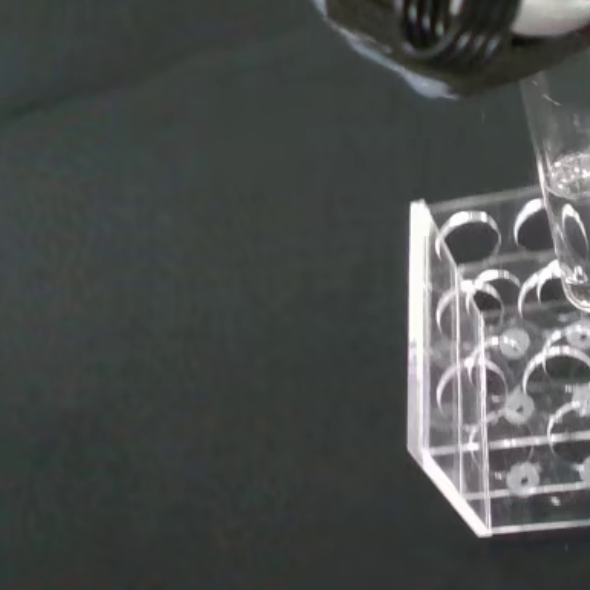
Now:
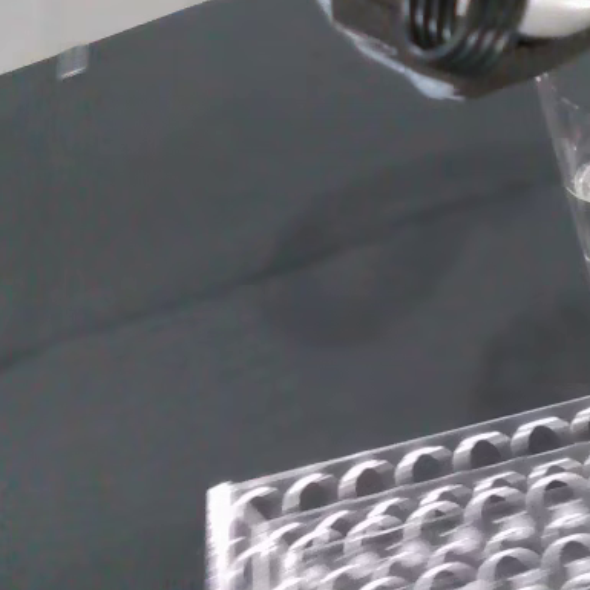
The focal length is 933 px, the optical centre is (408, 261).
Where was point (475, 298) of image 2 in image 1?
out of view
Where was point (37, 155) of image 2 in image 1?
out of view
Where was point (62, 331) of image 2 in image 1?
[203, 46]
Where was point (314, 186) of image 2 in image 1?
out of view
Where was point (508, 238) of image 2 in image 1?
out of view
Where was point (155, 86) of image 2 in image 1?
out of view
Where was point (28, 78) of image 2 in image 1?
out of view
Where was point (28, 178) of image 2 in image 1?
out of view
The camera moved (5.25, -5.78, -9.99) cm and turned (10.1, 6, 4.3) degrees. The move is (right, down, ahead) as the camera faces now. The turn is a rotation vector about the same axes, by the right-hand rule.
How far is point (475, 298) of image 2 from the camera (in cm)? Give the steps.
Same point in image 1: out of view, so can't triangulate
Depth ≈ 50.1 cm
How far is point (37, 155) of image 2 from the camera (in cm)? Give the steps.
Same point in image 1: out of view, so can't triangulate
Depth ≈ 69.8 cm
